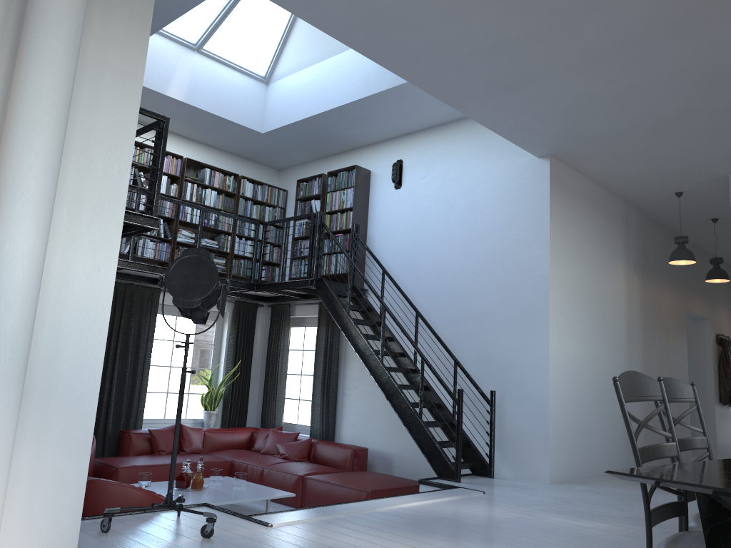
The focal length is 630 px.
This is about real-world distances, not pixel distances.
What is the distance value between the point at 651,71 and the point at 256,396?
22.3ft

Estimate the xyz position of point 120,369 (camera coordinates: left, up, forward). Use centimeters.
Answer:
(300, -148, 773)

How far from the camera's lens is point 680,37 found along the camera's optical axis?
4.36 metres

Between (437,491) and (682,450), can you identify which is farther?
(437,491)

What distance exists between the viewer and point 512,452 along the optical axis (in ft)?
20.8

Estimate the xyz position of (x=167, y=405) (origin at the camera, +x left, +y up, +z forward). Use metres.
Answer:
(2.62, -2.08, 8.38)

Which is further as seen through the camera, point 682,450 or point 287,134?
point 287,134

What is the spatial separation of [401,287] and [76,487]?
522 cm

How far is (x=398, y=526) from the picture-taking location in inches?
153

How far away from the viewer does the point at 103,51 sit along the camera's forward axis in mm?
3200

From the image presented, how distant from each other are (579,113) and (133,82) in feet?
12.8

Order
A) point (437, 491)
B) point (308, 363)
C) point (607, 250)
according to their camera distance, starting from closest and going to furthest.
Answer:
point (437, 491) → point (607, 250) → point (308, 363)

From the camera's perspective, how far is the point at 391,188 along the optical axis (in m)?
8.21

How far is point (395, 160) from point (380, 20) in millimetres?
3907

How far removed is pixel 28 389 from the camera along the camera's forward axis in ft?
9.18

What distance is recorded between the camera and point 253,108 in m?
8.40

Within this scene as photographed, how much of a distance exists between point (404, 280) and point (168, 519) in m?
4.55

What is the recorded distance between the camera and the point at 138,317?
7.95 m

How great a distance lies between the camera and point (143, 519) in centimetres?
365

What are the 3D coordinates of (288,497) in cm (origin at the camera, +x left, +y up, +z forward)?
(83, -268, 680)

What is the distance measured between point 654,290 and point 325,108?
5.04 meters

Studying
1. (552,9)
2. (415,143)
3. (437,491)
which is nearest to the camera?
(552,9)

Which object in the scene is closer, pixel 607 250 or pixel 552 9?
pixel 552 9
